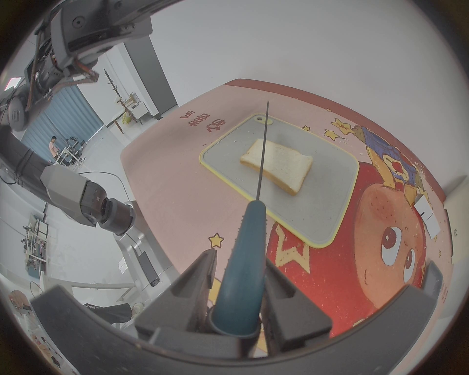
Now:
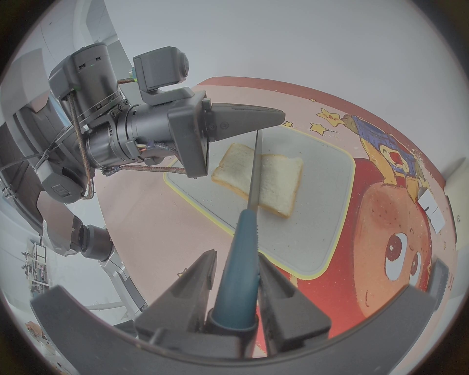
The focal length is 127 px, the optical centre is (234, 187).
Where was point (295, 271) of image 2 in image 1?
[307, 239]
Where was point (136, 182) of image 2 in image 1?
[169, 160]
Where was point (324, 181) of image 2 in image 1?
[332, 174]
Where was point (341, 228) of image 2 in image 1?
[344, 211]
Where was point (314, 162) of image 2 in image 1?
[325, 160]
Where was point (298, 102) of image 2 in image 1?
[315, 110]
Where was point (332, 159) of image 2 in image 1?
[340, 159]
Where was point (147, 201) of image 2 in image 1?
[180, 175]
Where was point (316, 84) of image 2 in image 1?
[332, 96]
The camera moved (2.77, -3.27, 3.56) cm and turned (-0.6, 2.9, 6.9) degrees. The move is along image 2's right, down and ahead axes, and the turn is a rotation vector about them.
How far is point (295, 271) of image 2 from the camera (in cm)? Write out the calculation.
In image 1: (307, 239)
Lens distortion: too large to triangulate
Estimated depth ≈ 10.6 cm
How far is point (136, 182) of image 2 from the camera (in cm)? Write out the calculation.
In image 1: (169, 160)
Lens distortion: too large to triangulate
Estimated depth ≈ 20.3 cm
